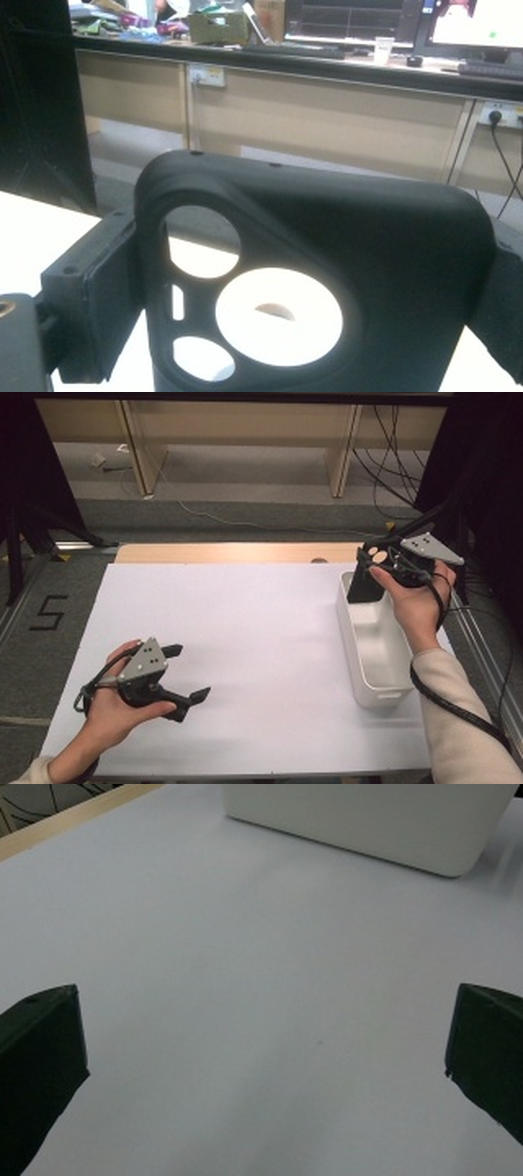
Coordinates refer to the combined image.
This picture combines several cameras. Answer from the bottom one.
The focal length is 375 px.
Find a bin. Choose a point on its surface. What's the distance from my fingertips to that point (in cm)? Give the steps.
Where the fingertips would meet: pixel (267, 994), depth ≈ 11.4 cm
Bin: pixel (377, 807), depth ≈ 32.7 cm
Forward = object depth − fingertip depth = 32.7 − 11.4 = 21.3 cm
Right of the fingertips ≈ 11.5 cm
Down from the fingertips ≈ -15.1 cm
Total distance = √(forward² + right² + down²) = √(21.3² + 11.5² + (-15.1)²) = 28.5 cm
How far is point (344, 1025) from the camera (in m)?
0.232
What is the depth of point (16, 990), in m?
0.252
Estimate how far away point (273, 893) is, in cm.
33.2
